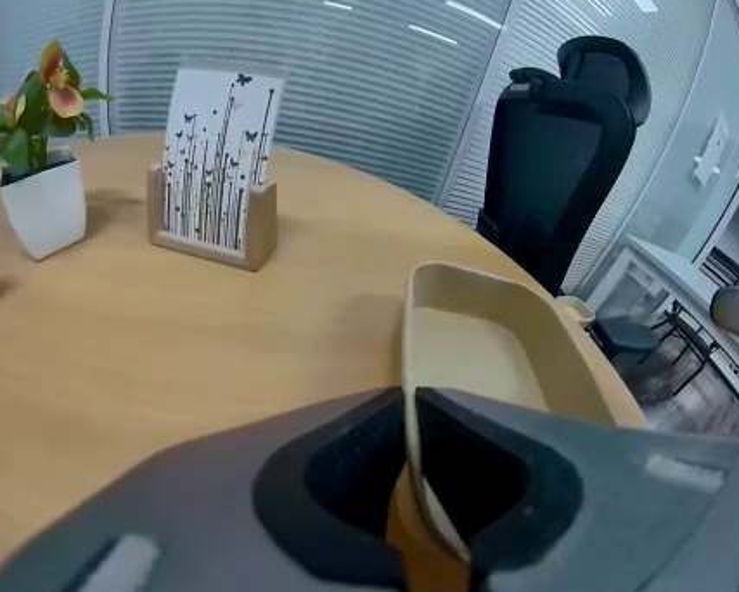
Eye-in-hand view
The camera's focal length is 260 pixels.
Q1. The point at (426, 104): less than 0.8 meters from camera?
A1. Yes

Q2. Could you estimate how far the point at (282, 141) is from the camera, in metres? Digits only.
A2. 0.612

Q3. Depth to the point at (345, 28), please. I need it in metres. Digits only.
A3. 0.432

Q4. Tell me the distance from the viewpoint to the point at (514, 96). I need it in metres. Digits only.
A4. 0.383

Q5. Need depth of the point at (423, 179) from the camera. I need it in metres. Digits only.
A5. 0.724

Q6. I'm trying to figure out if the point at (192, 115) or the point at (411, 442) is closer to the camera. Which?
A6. point at (411, 442)

